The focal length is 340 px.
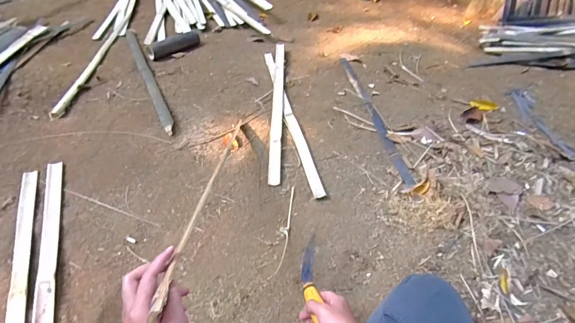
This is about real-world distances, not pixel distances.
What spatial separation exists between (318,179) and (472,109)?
757 millimetres

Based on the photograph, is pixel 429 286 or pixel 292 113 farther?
pixel 292 113

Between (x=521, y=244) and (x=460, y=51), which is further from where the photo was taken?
(x=460, y=51)

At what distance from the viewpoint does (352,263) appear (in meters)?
0.865

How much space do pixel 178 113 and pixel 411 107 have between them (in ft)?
2.967

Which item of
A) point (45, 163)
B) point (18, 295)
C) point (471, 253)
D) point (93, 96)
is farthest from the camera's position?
point (93, 96)

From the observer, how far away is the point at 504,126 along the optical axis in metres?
1.299

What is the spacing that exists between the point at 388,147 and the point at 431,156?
14.2 centimetres

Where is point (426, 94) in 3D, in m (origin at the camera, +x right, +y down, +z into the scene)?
(0.587, -0.282, 1.439)

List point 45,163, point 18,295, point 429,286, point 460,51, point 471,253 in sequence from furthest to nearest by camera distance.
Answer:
point 460,51, point 45,163, point 471,253, point 18,295, point 429,286

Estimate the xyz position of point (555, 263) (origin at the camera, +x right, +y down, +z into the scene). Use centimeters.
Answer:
(70.7, 26.9, 90.1)

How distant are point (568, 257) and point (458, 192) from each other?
0.326 meters

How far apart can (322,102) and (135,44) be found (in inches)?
36.92

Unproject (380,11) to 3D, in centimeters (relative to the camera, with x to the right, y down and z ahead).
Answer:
(62.8, -101.5, 230.9)

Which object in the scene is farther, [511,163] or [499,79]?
[499,79]

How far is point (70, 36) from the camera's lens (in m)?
1.695

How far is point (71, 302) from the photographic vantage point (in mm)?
763

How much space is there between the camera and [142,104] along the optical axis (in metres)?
1.270

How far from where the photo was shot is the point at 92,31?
5.839 feet

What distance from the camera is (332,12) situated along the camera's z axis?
2.221 meters

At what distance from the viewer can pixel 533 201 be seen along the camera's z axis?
103.6cm

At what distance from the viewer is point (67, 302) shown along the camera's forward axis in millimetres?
762

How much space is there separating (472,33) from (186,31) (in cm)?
167.6
